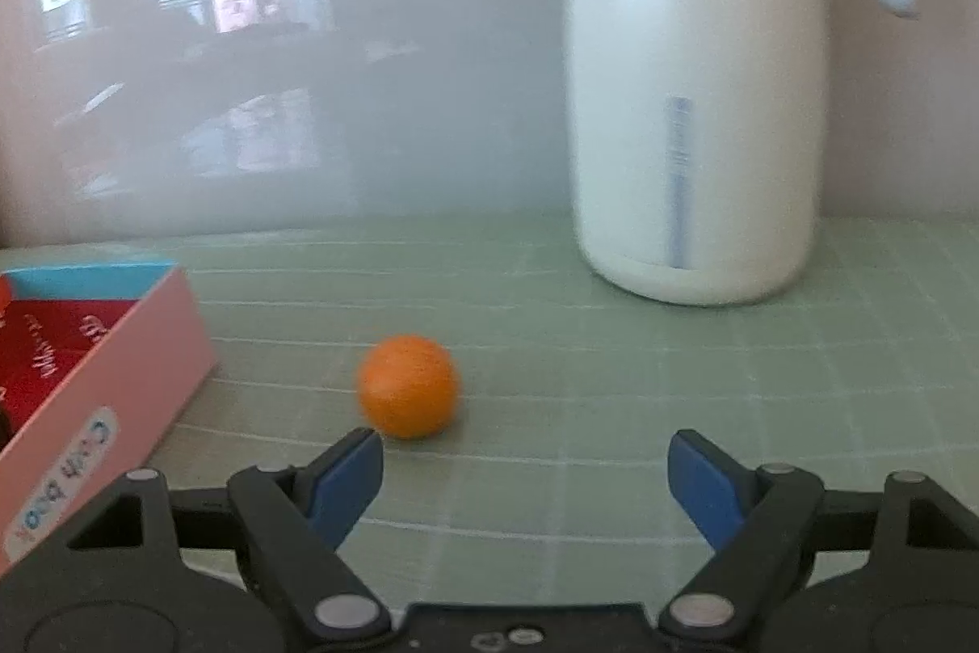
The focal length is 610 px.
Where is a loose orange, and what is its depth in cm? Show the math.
Position in the image: (407, 386)
Opposite edges: (355, 387), (461, 387)
Apparent span = 461 − 355 = 106 px
True span ≈ 3.9 cm
Depth = focal length × true span / apparent span = 610 × 3.9 / 106 = 22.4 cm
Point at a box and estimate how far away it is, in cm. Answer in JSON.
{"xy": [96, 394], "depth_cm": 18.9}
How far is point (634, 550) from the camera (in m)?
0.175
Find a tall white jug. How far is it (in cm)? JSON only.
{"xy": [698, 71], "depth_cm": 22.9}
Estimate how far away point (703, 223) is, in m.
0.258
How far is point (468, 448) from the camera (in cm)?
22.1
